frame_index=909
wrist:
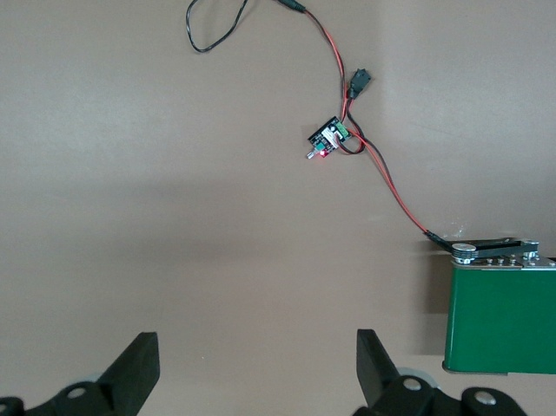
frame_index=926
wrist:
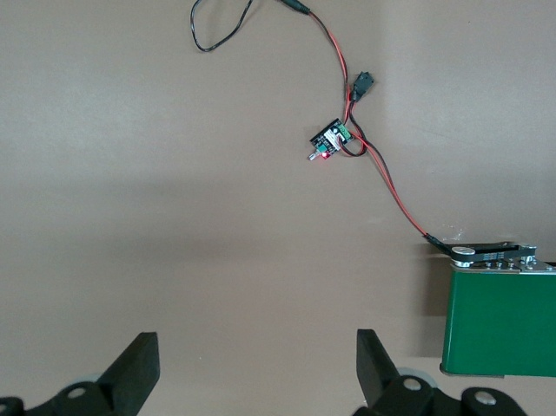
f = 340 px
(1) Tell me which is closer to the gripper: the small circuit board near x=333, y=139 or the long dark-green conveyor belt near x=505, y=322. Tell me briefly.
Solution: The small circuit board.
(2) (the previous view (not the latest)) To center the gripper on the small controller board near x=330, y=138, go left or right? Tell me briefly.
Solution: From what I can see, right.
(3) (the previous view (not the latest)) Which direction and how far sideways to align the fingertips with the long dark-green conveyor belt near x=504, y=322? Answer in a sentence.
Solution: My estimate is 30.7 centimeters to the right.
